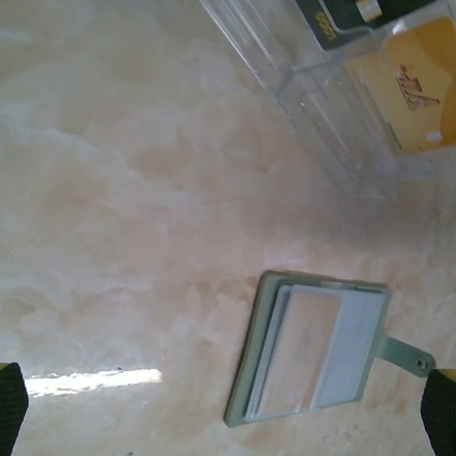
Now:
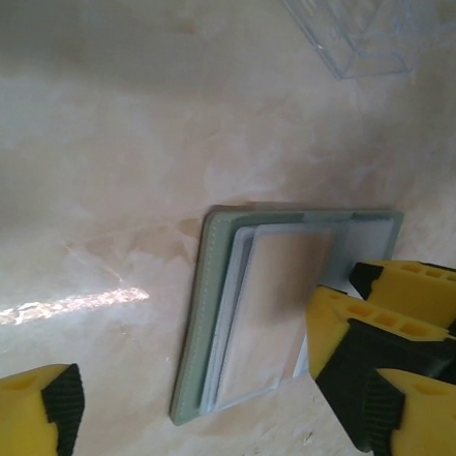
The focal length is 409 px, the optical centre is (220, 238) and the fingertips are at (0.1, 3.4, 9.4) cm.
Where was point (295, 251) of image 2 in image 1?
[315, 307]
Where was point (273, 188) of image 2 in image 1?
[302, 262]
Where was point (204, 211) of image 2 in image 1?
[261, 273]
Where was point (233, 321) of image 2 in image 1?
[273, 351]
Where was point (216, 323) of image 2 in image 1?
[262, 351]
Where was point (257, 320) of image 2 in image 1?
[289, 353]
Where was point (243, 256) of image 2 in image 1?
[283, 306]
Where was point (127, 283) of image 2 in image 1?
[214, 314]
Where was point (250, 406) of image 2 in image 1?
[277, 429]
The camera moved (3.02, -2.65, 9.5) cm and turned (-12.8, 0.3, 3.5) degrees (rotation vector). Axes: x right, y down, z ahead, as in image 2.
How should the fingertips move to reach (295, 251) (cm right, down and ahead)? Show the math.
Same point in image 1: (315, 307)
Lens distortion: small
With the camera's turn undone = (315, 307) rotated by (12.8, -0.3, -3.5) degrees = (313, 209)
Parallax in y = 209 - 251 = -42 px
Pixels from centre = 209 - 238 = -29 px
Depth = (focal length × move down - pixels from centre × move ahead) / parallax = (409 × (-2.65) - (-29) × 9.5) / (-42) = (-1083.85 - (-275.5)) / (-42) = -808.35 / (-42) = 19.2 cm
Right of the camera = (x - centre x) × depth / focal length = (295 - 220) × 19.2 / 409 = 3.5 cm
Down from the camera = (y - centre y) × depth / focal length = (251 - 238) × 19.2 / 409 = 0.6 cm
From the fingertips = (right, down, depth) - fingertips = (3.5, 0.6, 19.2) - (0.1, 3.4, 9.4) = (3.4, -2.8, 9.8) cm
Would closing now pinch that exact spot? no
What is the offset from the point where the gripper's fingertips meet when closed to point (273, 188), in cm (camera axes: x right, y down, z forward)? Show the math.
Same point in image 1: (302, 262)
Lens distortion: small
With the camera's turn undone = (302, 262) rotated by (12.8, -0.3, -3.5) degrees = (299, 165)
Parallax in x = 299 - 273 = 26 px
Pixels from centre = 299 - 220 = 79 px
Depth = (focal length × move right - pixels from centre × move ahead) / parallax = (409 × 3.02 - 79 × 9.5) / 26 = (1235.18 - 750.5) / 26 = 484.68 / 26 = 18.6 cm
Right of the camera = (x - centre x) × depth / focal length = (273 - 220) × 18.6 / 409 = 2.4 cm
Down from the camera = (y - centre y) × depth / focal length = (188 - 238) × 18.6 / 409 = -2.3 cm
From the fingertips = (right, down, depth) - fingertips = (2.4, -2.3, 18.6) - (0.1, 3.4, 9.4) = (2.3, -5.7, 9.2) cm
Would closing now pinch that exact spot? no
